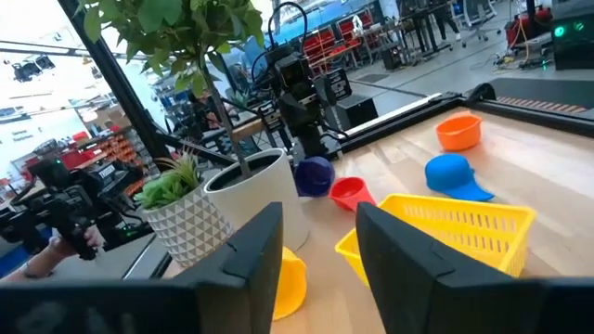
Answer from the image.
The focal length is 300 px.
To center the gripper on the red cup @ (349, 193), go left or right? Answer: From what I can see, right.
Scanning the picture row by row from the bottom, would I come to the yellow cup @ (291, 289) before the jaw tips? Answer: Yes.
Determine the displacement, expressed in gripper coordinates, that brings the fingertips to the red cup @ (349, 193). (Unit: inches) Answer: You'd move 3.0 in right, 6.7 in down and 14.7 in forward.
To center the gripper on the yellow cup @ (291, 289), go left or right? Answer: From what I can see, left.
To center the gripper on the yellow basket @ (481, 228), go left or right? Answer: From what I can see, right.
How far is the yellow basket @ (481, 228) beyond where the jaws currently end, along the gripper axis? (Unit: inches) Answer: About 6.4 in, forward only.
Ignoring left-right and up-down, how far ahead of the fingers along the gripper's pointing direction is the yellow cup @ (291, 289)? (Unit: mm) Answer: 178 mm along the approach axis.
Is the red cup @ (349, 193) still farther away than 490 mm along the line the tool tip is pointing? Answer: No.
